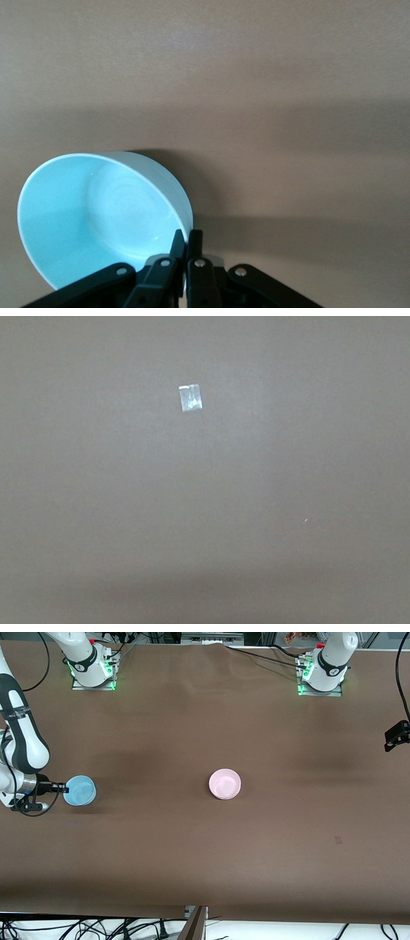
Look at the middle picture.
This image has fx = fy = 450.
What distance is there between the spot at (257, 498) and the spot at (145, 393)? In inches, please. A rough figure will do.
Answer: 7in
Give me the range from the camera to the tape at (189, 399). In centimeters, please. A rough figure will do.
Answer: 55cm
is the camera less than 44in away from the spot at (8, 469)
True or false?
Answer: true
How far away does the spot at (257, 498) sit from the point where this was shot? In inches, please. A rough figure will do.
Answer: 22in
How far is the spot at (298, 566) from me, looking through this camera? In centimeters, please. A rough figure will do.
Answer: 55cm
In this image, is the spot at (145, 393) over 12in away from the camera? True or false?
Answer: true
